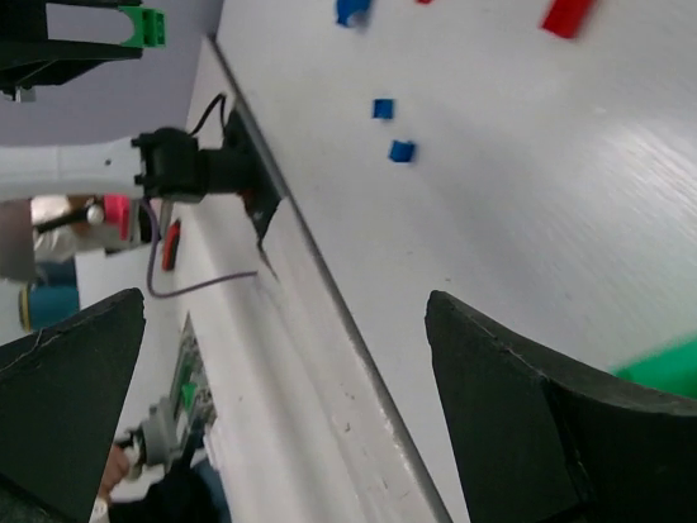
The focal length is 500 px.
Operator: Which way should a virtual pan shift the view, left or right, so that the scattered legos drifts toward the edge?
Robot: Left.
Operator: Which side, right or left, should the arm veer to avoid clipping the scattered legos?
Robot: Left.
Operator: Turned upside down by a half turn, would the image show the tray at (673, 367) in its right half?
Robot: No.
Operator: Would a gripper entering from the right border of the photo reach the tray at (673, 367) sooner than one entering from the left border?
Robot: Yes.
